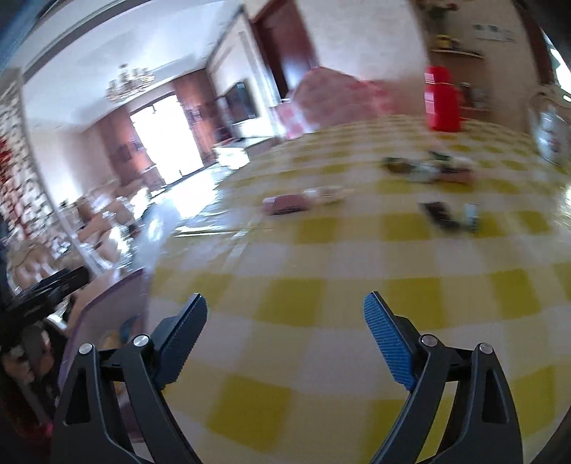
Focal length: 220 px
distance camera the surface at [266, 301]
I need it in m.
0.217 m

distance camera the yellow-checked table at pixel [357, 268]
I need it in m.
0.219 m

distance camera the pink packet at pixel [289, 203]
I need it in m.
0.331 m

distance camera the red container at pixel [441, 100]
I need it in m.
0.474 m

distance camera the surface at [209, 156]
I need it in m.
4.716 m

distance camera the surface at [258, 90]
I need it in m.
2.556 m

